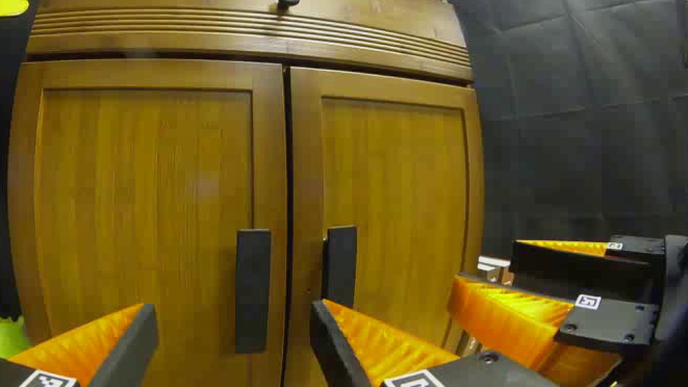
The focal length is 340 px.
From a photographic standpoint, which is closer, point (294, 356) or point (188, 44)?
point (188, 44)

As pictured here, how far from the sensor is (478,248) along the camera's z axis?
44.0cm

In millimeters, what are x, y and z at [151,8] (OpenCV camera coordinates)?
(-186, -218, 250)

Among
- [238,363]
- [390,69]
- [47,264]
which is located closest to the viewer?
[47,264]

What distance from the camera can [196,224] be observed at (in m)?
0.289

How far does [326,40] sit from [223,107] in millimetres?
151

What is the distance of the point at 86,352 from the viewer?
0.249 feet

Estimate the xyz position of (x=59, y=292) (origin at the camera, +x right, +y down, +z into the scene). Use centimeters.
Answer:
(-25.8, 12.6, 22.3)

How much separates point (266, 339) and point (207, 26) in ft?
1.203

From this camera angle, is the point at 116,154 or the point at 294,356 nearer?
the point at 116,154

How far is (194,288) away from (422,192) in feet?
0.918

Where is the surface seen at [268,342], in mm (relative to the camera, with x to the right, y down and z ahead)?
(-68, 187, 326)

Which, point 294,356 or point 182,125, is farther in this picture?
point 294,356

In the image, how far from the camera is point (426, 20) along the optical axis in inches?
16.07

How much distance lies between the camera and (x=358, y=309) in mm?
369

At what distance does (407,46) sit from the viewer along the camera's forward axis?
389 mm

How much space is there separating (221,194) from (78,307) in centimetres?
20.1

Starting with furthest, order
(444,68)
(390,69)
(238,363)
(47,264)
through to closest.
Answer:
(444,68) > (390,69) > (238,363) > (47,264)

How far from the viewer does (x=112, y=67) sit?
23.5 centimetres

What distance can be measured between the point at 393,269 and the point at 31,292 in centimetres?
39.2

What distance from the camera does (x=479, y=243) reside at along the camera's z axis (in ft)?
1.446

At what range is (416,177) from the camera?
1.295 ft

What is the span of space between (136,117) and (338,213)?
9.13 inches
